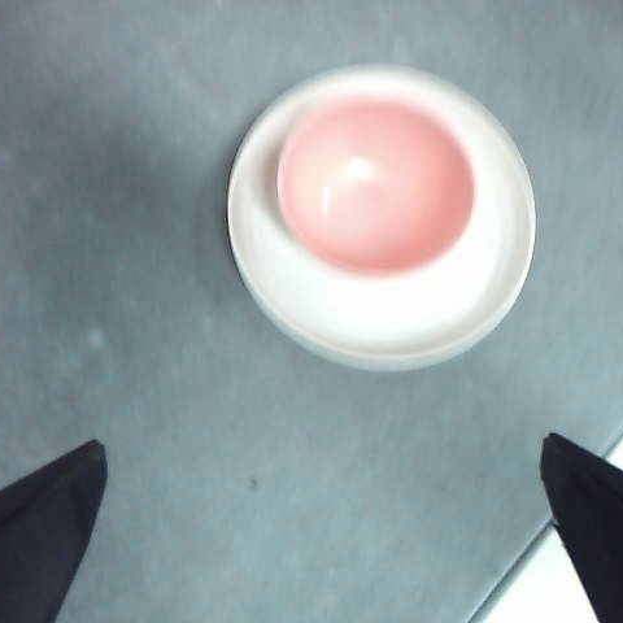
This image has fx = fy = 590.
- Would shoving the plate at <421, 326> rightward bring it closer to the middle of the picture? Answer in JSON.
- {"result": "no"}
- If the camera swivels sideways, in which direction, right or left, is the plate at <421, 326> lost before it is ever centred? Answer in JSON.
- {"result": "left"}
